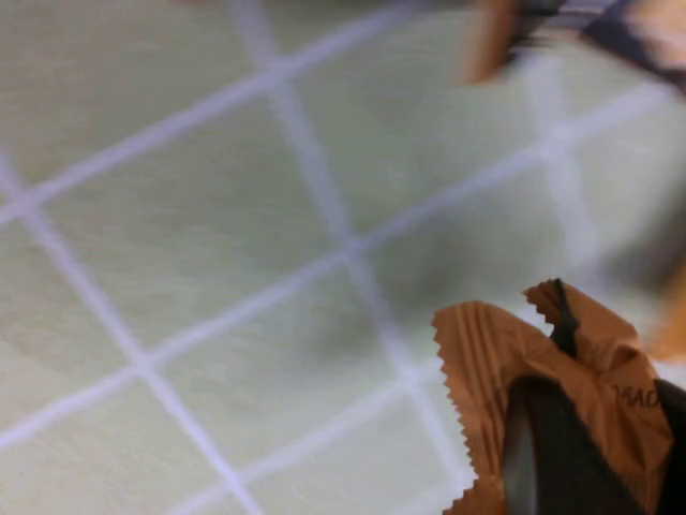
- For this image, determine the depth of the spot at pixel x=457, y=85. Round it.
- 13 cm.
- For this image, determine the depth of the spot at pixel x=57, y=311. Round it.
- 13 cm.
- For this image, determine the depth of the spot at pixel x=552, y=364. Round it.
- 11 cm.
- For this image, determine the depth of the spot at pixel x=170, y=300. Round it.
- 14 cm.
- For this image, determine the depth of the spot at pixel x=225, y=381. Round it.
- 15 cm.
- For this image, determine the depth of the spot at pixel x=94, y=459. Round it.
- 15 cm.
